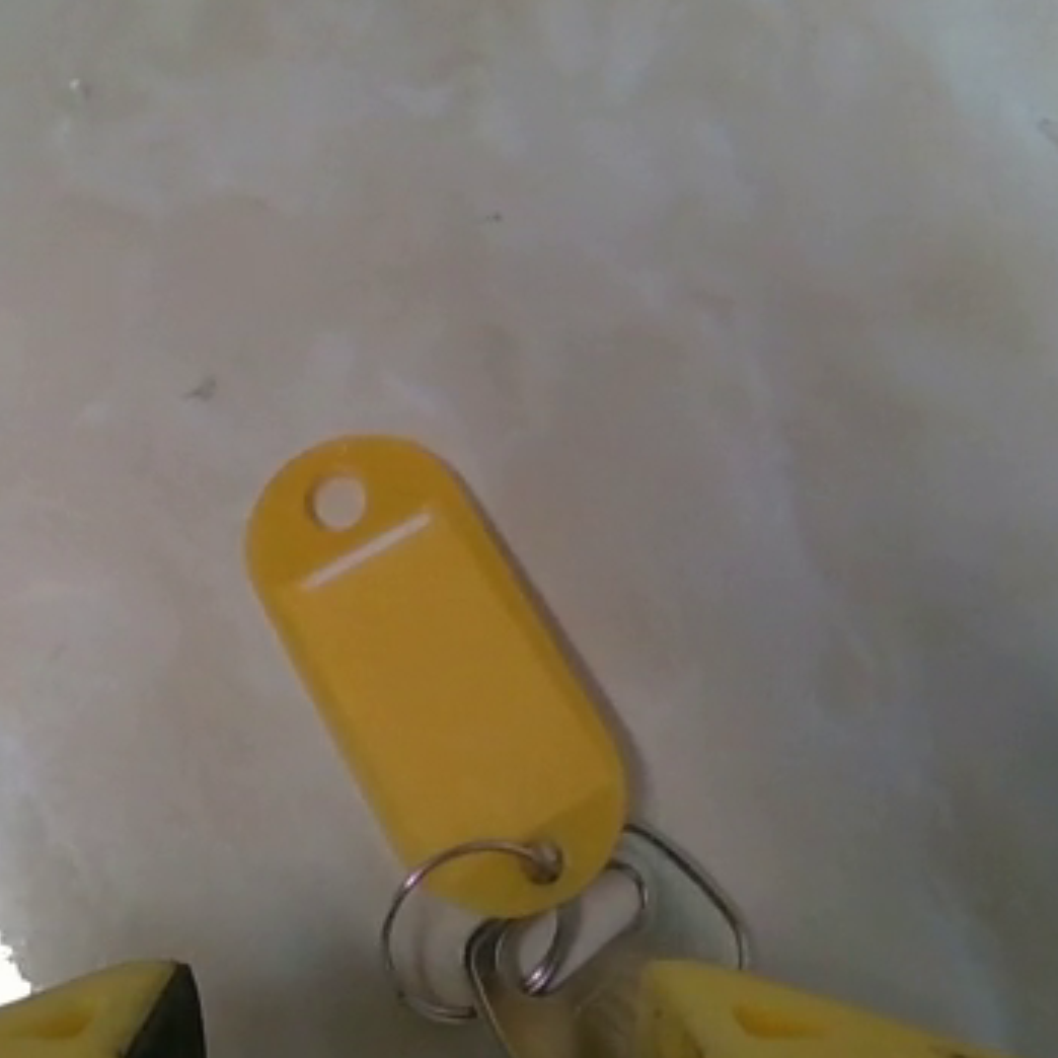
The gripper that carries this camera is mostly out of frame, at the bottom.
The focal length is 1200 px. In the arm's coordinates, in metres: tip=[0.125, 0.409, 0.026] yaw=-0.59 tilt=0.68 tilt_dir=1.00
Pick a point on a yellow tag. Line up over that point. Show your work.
Yellow tag: at (427, 652)
Where the gripper would land: (421, 997)
Gap right in the image ≈ 0.001 m
Gap up in the image ≈ 0.031 m
Image right, in the arm's axes = (cos(yaw), sin(yaw)) = (cos(-0.59), sin(-0.59)) = (0.831, -0.556)
Image up, in the arm's axes = (-sin(yaw), cos(yaw)) = (0.556, 0.831)
Move = gap right × image right + gap up × image up = 0.001 × (0.831, -0.556) + 0.031 × (0.556, 0.831) = (0.018, 0.025) m
New position = tip + move = (0.125, 0.409) + (0.018, 0.025) = (0.143, 0.434) m
Length of the move = √(0.018² + 0.025²) = 0.031 m
Already lined up (within 0.02 m)? 0.031 ≥ 0.02, so no
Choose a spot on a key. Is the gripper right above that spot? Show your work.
Key: at (570, 1023)
Where the gripper would land: (421, 997)
Gap right in the image ≈ 0.013 m
Gap up in the image ≈ -0.002 m
Image right, in the arm's axes = (cos(yaw), sin(yaw)) = (cos(-0.59), sin(-0.59)) = (0.831, -0.556)
Image up, in the arm's axes = (-sin(yaw), cos(yaw)) = (0.556, 0.831)
Move = gap right × image right + gap up × image up = 0.013 × (0.831, -0.556) + (-0.002) × (0.556, 0.831) = (0.010, -0.009) m
New position = tip + move = (0.125, 0.409) + (0.010, -0.009) = (0.135, 0.400) m
Length of the move = √(0.010² + (-0.009)²) = 0.013 m
Lined up (within 0.02 m)? 0.013 < 0.02, so yes
